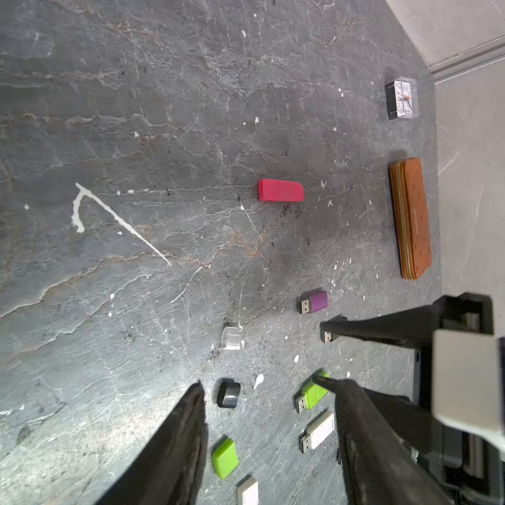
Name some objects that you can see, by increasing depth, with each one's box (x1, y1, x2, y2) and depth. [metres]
- green usb cap: [212, 438, 239, 479]; 0.210 m
- black plastic cap: [218, 380, 240, 408]; 0.214 m
- small clear plastic box: [221, 326, 242, 350]; 0.222 m
- red eraser: [258, 179, 304, 202]; 0.253 m
- green usb cap: [297, 371, 330, 412]; 0.289 m
- white usb cap: [300, 410, 335, 453]; 0.296 m
- brown leather case: [390, 158, 432, 279]; 0.465 m
- small clear plastic box: [386, 77, 419, 120]; 0.470 m

